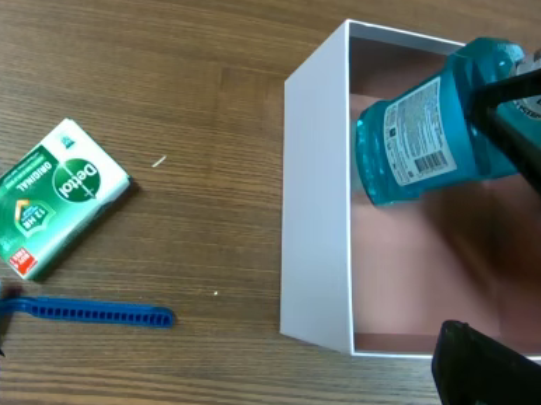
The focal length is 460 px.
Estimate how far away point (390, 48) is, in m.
0.294
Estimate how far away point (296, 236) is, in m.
0.304
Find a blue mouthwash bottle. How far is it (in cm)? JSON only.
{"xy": [421, 150], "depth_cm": 28.3}
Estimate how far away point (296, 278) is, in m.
0.298
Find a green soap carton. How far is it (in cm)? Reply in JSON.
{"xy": [28, 215], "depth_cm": 26.4}
